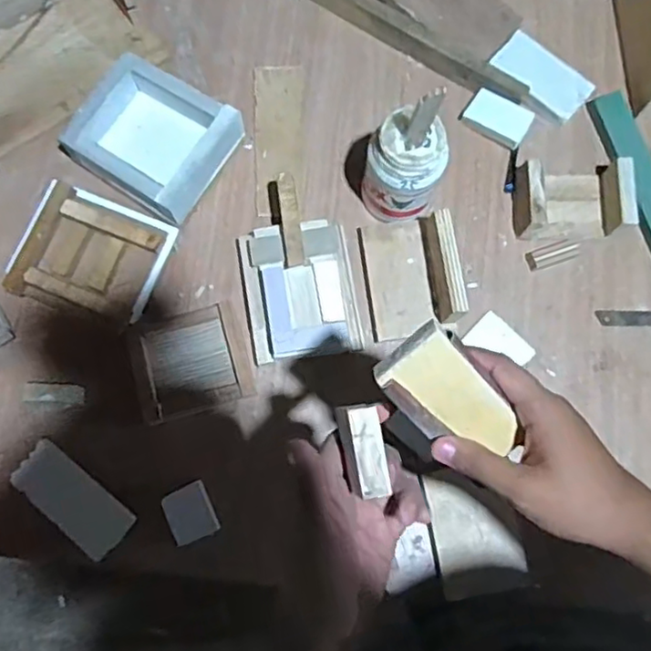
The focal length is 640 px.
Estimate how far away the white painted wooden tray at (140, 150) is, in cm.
70.3
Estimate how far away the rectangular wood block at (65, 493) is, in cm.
62.7
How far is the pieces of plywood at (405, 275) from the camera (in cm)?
67.2
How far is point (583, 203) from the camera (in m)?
0.686
